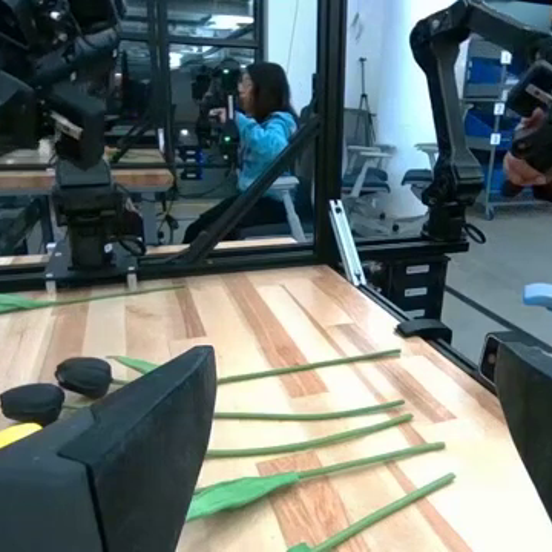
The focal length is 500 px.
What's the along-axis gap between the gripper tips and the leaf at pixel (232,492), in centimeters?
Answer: Only counting the approach direction, the leaf at pixel (232,492) is forward of the fingertip plane by 17.8cm.
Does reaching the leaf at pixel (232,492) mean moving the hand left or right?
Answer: Relative to the gripper, the leaf at pixel (232,492) is on the left.
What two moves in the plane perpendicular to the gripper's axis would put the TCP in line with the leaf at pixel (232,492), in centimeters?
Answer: To center the leaf at pixel (232,492) on the tool axis, the gripper moves 7.0cm to the left and 20.1cm down.
